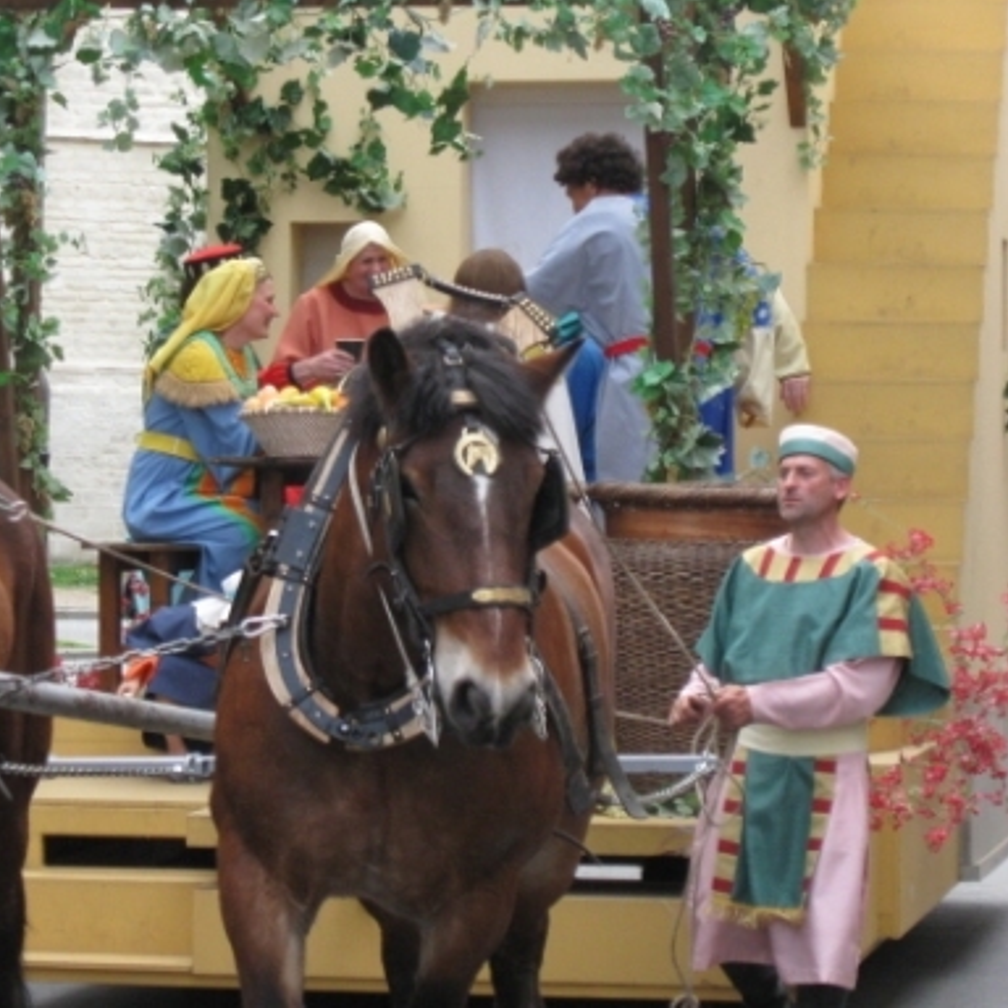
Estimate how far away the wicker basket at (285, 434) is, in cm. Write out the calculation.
Edge pixels: (242, 418), (342, 420)
Physical size ≈ 27.9 cm
Apparent size = √((342 − 242)² + (420 − 418)²) = 100 px
Focal length ≈ 4680 px
Distance from the camera = focal length × physical size / apparent size = 4680 × 27.9 / 100 = 1305.7 cm
